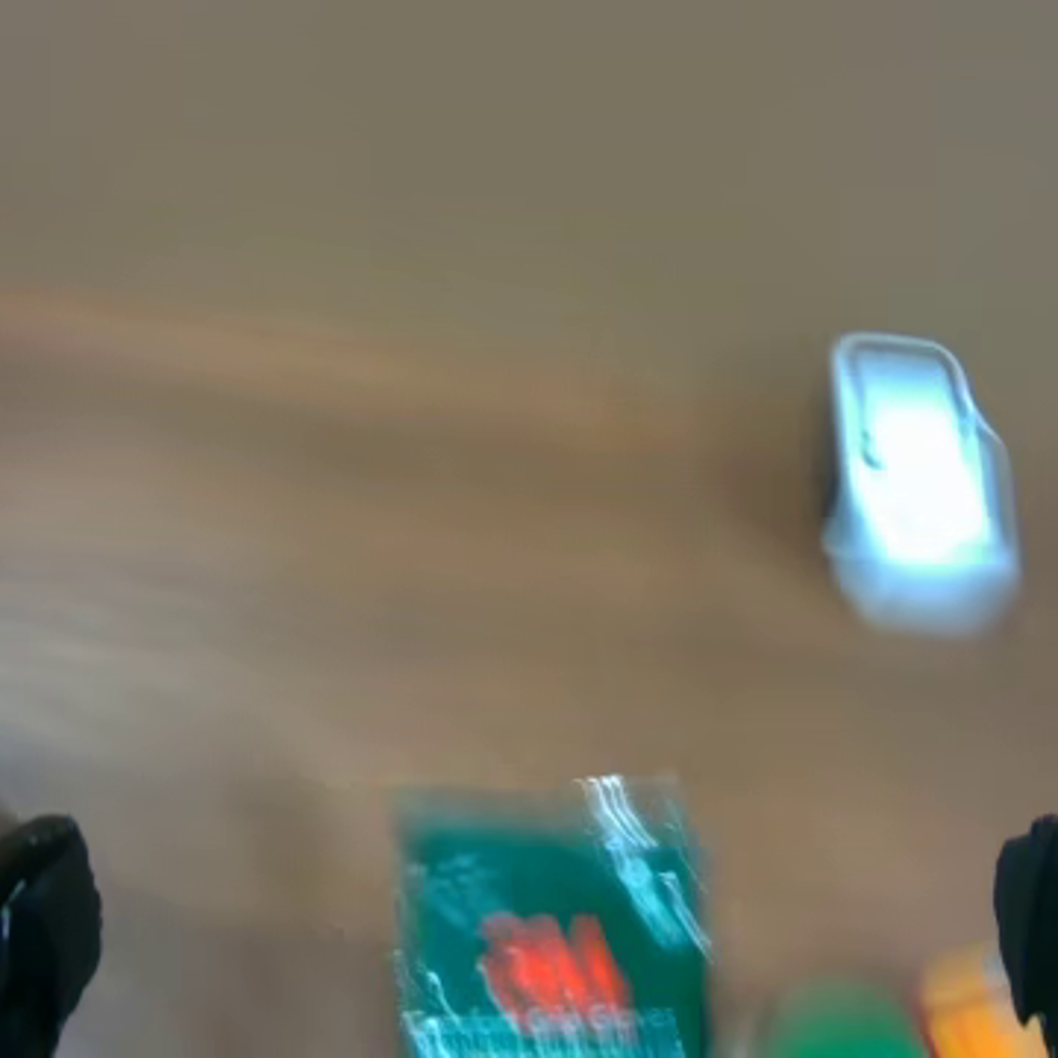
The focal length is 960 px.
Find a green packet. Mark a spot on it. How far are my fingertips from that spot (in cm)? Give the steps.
Where the fingertips would meet: pixel (551, 869), depth ≈ 9.5 cm
Green packet: pixel (553, 938), depth ≈ 41.6 cm
Forward = object depth − fingertip depth = 41.6 − 9.5 = 32.1 cm
Right of the fingertips ≈ -0.2 cm
Down from the fingertips ≈ 14.4 cm
Total distance = √(forward² + right² + down²) = √(32.1² + (-0.2)² + 14.4²) = 35.2 cm
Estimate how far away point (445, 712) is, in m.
0.497
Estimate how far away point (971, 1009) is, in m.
0.400
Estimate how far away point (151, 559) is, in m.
0.525
